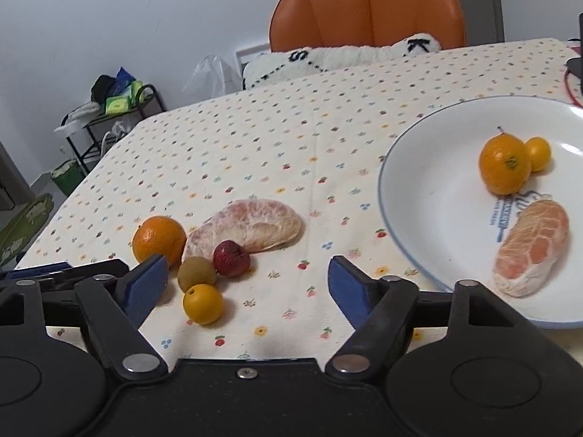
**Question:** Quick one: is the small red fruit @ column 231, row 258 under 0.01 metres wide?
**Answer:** nope

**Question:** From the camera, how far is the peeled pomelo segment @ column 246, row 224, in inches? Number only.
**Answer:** 10.2

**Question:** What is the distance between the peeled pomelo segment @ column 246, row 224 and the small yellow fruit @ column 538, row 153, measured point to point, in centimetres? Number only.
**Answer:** 22.3

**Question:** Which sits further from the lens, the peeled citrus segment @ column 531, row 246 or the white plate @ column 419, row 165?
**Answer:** white plate

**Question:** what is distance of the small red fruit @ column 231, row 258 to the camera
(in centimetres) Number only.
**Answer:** 23.2

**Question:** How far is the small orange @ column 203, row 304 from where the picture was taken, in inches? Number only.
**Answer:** 8.1

